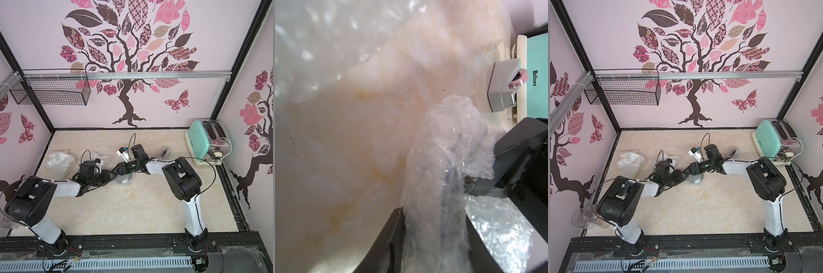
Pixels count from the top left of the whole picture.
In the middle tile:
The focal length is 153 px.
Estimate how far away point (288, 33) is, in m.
0.071
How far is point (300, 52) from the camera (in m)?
0.074
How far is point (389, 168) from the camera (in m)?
0.120
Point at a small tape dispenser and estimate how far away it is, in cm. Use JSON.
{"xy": [503, 87], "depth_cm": 30.1}
